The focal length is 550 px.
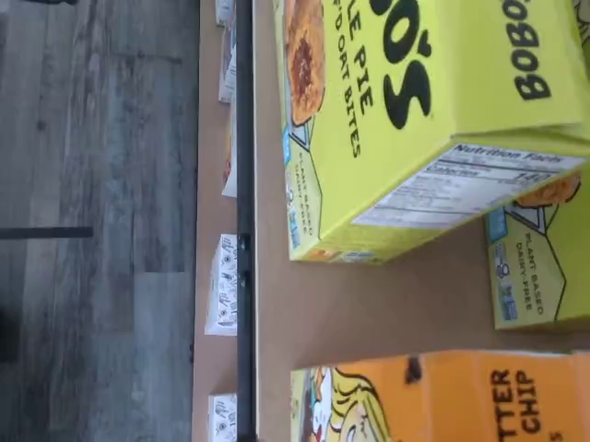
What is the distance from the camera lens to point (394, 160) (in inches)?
6.54

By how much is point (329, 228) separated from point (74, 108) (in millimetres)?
932

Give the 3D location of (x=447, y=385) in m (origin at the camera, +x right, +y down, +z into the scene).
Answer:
(0.031, 0.033, 0.121)

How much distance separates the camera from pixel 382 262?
0.278 metres

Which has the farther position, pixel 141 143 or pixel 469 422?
pixel 141 143

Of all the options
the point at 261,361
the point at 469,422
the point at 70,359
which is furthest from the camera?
the point at 70,359

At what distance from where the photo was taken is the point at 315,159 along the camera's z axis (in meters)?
0.230

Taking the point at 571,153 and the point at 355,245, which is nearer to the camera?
the point at 571,153

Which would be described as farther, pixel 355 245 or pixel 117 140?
pixel 117 140

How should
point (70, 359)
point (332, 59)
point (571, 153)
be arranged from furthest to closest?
point (70, 359) > point (332, 59) > point (571, 153)

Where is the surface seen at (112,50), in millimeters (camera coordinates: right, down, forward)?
(-364, -345, 1067)

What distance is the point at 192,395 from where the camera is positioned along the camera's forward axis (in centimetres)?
92.2

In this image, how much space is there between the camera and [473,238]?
1.002 feet

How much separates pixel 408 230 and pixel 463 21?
0.093 meters

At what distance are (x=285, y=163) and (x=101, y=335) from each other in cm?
74.8

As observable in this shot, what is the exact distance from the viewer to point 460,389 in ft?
0.398

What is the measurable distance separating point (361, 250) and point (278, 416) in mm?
84

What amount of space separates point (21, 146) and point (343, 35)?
3.049 ft

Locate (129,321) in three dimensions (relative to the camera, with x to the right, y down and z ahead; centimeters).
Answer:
(-29.0, 15.2, 93.4)

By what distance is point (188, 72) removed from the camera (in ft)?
3.564

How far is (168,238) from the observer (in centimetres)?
98.8

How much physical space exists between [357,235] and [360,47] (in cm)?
7.4

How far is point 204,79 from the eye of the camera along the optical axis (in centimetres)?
102.0
